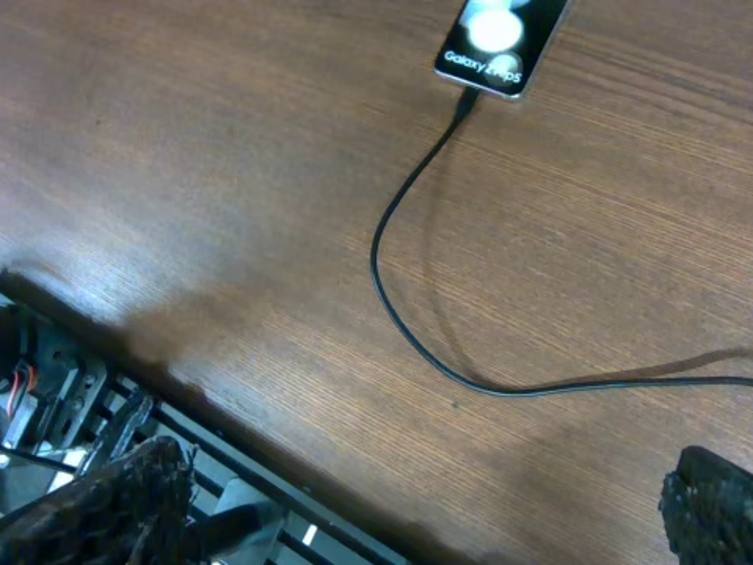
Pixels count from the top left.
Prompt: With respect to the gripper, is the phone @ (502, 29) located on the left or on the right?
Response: right

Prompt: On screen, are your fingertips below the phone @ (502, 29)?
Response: yes

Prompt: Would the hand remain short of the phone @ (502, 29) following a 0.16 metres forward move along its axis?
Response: yes

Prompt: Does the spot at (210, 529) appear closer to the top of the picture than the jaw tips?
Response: no

